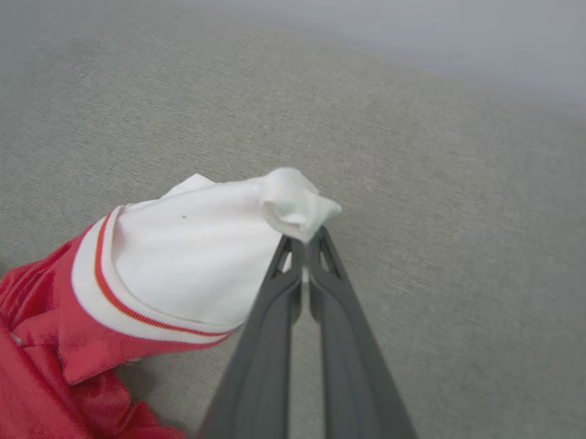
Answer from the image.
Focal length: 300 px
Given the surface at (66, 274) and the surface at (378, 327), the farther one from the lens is the surface at (378, 327).
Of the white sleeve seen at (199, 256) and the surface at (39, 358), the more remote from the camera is the surface at (39, 358).
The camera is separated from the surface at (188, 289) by 4.4 inches.
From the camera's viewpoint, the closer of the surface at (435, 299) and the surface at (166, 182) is the surface at (435, 299).
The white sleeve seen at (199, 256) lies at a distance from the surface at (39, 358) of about 3.9 inches.
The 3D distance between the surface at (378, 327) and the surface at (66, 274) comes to 6.7 inches.
